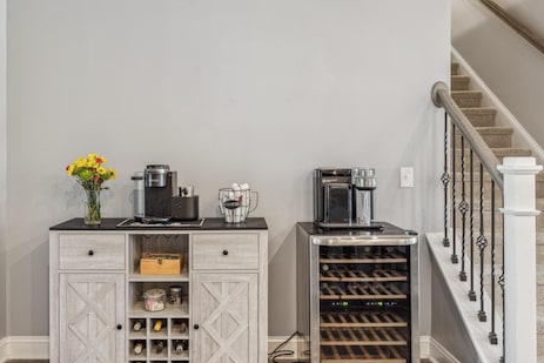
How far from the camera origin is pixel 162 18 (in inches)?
118

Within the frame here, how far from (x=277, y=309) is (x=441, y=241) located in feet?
3.61

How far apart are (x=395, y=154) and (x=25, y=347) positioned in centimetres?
262

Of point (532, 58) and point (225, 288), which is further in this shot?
point (532, 58)

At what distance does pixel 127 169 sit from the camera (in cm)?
304

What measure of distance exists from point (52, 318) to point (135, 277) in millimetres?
473

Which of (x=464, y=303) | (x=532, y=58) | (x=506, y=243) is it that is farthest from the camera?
(x=532, y=58)

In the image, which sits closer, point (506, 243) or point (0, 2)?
point (506, 243)

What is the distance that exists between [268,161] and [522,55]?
2202 millimetres

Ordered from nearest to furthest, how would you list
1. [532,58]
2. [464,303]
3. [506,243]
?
[506,243] < [464,303] < [532,58]

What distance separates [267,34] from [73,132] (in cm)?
137

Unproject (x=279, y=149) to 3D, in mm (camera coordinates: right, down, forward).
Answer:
(43, -202, 3088)

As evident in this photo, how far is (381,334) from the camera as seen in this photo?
260 centimetres

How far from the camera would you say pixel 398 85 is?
3122 mm

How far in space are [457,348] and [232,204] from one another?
4.85ft

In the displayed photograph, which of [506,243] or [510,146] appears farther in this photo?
[510,146]

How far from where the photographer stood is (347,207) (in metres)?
2.87

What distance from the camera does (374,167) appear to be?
3125 millimetres

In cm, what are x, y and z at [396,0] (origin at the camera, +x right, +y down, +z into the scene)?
(79, -115, 309)

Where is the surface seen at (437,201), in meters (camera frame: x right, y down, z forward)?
(1.05, 0.12, 3.17)

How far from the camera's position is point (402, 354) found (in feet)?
8.57

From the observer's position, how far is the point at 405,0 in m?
3.09

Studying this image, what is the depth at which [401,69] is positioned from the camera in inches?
123
